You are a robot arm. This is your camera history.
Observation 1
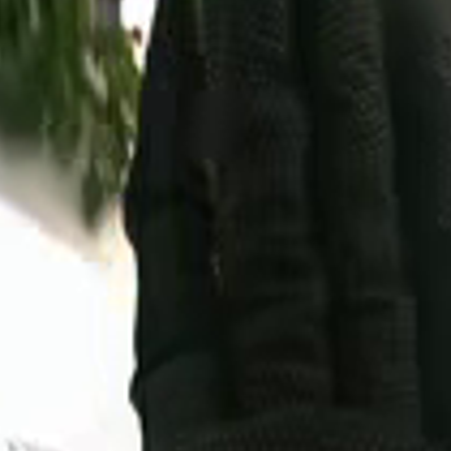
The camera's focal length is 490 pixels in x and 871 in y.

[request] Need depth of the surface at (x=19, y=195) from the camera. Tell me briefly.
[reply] Approximately 1.93 m.
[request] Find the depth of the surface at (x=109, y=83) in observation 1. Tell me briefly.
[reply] Roughly 2.27 m.
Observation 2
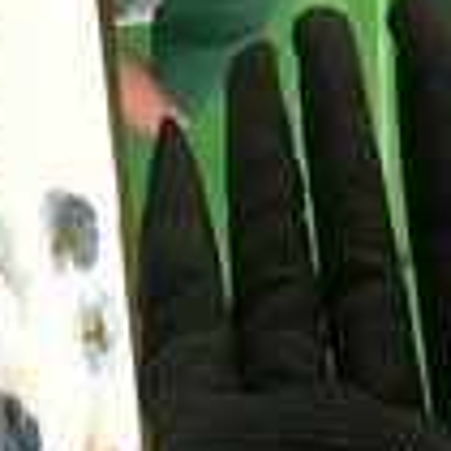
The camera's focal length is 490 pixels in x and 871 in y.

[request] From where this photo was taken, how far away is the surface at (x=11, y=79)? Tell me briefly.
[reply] 0.31 m or so.
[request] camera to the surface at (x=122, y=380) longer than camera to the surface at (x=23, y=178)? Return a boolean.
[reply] true
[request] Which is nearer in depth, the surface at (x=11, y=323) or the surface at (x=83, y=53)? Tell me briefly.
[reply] It's the surface at (x=11, y=323).
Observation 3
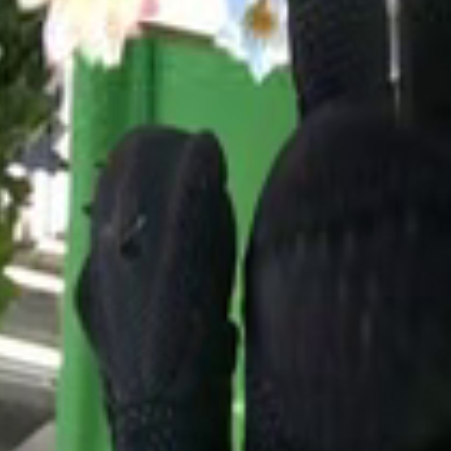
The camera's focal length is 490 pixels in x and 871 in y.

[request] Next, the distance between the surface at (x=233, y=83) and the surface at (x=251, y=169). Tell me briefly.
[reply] Just about 0.13 m.
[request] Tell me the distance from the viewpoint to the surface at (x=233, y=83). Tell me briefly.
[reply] It's about 1.22 m away.
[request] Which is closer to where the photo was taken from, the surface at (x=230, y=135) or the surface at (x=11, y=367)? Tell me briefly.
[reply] That would be the surface at (x=230, y=135).
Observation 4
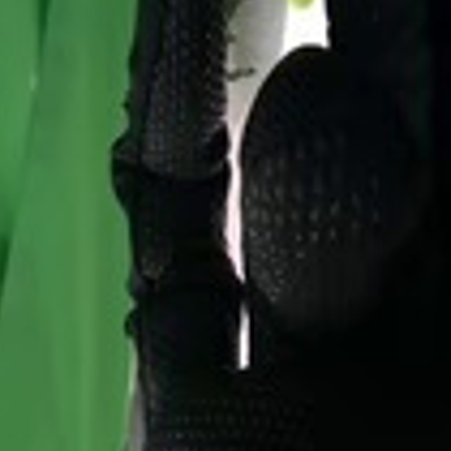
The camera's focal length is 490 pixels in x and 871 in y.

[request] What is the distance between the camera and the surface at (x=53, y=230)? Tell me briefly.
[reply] It's about 1.41 m away.
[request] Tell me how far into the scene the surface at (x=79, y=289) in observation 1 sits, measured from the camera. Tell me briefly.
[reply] It's roughly 2.03 m from the lens.
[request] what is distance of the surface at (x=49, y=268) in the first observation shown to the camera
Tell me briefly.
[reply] 1.99 m, roughly.
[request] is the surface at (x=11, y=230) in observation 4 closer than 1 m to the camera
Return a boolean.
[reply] false
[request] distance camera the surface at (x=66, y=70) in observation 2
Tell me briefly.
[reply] 0.39 m.
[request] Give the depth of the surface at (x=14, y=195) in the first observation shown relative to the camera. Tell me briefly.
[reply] I'd say 1.92 m.
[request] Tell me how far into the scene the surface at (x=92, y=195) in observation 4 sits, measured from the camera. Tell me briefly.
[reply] Roughly 1.45 m from the viewpoint.
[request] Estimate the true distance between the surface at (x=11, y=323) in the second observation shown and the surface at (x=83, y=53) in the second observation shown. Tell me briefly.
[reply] roughly 0.17 m
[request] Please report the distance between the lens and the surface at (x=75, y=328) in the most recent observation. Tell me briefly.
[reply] It's roughly 1.52 m from the lens.
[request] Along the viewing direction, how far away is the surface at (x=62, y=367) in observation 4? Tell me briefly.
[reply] Its depth is about 1.52 m.
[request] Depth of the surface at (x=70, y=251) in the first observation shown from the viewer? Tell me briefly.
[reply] 1.97 m, roughly.
